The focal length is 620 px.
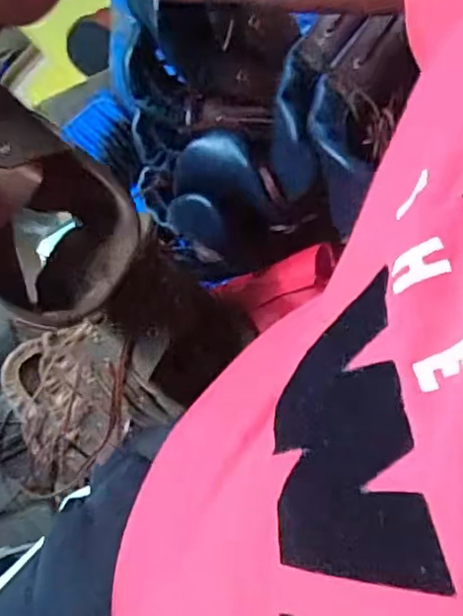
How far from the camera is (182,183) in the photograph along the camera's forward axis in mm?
556

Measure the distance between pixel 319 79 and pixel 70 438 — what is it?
441mm

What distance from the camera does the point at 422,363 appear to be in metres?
0.134

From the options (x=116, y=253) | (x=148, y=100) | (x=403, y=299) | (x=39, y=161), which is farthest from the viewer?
(x=148, y=100)

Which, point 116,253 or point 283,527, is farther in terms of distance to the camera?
point 116,253

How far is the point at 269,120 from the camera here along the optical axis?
551 millimetres

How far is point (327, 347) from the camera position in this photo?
0.529ft

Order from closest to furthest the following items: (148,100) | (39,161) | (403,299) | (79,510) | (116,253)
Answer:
(403,299) < (79,510) < (39,161) < (116,253) < (148,100)

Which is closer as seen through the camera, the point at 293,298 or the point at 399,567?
the point at 399,567

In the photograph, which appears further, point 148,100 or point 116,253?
point 148,100

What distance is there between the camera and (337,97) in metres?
0.472

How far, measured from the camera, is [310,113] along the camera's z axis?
47.4 centimetres

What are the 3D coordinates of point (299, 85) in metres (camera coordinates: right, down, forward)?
(0.048, -0.163, 0.491)

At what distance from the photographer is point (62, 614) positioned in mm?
293

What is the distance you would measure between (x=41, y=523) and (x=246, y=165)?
52.4cm

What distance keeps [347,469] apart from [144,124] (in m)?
0.494

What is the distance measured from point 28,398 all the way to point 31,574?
411mm

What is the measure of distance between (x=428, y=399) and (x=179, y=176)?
45.0cm

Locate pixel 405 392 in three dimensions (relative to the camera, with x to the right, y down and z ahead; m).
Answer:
(0.036, 0.018, 0.133)

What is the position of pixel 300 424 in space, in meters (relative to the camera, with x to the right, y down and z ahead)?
(0.017, 0.030, 0.158)

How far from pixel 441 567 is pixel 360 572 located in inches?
0.69

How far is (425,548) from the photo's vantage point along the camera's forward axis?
0.118m

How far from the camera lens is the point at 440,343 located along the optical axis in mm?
134
